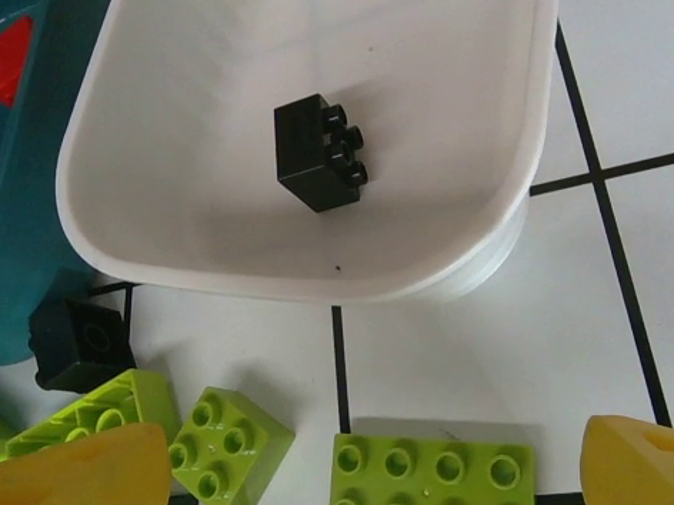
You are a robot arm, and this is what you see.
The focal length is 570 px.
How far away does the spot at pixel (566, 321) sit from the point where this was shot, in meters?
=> Approximately 0.178 meters.
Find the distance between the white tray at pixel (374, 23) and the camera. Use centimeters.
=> Approximately 24.4 centimeters.
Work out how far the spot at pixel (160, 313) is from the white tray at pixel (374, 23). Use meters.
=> Approximately 0.156 meters.
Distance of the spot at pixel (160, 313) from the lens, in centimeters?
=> Approximately 24.5 centimeters.
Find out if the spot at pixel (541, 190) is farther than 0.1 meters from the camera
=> Yes.
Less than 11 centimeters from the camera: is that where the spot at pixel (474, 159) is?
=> No.
